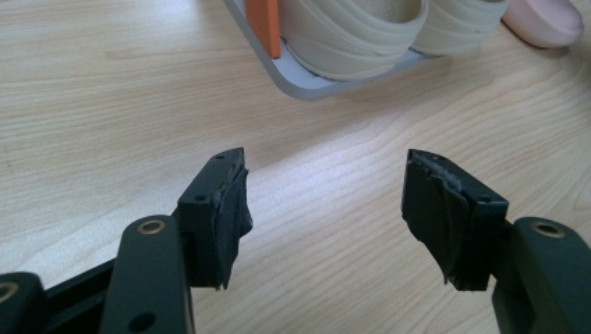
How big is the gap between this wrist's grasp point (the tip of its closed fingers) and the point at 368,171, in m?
0.10

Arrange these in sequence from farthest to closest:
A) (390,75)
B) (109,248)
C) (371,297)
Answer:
(390,75) > (371,297) > (109,248)

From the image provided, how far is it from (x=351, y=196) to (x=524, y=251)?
0.13 metres

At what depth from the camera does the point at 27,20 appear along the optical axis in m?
0.17

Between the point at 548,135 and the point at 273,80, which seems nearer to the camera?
the point at 273,80

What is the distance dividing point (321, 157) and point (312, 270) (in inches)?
2.74

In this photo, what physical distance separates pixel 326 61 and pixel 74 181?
6.11 inches

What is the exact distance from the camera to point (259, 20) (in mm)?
195

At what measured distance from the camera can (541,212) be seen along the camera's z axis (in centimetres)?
23.3

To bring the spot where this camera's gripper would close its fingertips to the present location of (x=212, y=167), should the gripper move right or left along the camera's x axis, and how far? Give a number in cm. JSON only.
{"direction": "left", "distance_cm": 3.5}

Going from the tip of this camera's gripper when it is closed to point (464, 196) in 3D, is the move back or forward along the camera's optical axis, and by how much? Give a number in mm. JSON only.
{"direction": "back", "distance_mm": 36}

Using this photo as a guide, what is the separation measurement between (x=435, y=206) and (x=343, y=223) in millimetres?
97

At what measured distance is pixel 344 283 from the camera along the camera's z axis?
16.5cm

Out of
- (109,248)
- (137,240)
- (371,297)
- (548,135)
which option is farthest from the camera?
(548,135)

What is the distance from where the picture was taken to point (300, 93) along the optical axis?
20.4 centimetres

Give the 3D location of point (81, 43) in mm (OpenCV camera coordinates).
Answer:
(-127, -73, 178)

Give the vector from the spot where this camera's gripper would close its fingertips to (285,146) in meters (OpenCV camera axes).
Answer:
(-0.016, -0.015, 0.078)

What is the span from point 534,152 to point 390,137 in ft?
0.48

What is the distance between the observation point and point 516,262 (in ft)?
0.21

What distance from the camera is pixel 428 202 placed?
9.0 centimetres

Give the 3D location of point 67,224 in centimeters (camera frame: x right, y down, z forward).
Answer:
(-10.5, 2.7, 13.8)

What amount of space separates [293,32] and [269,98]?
4.5cm

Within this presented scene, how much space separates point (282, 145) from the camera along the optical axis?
18.9 centimetres

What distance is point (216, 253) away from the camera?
2.96 inches

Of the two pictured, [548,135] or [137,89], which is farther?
[548,135]

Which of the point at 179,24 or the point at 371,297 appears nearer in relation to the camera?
the point at 371,297

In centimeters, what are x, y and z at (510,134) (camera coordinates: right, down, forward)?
(18.8, -2.9, 26.2)
